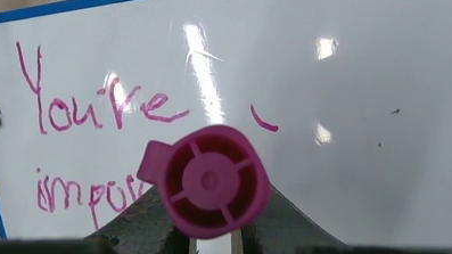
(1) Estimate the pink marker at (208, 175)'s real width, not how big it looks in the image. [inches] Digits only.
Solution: 0.7
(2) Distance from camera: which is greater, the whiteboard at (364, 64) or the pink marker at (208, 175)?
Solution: whiteboard
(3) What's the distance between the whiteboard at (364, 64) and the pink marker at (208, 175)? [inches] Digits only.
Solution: 4.5
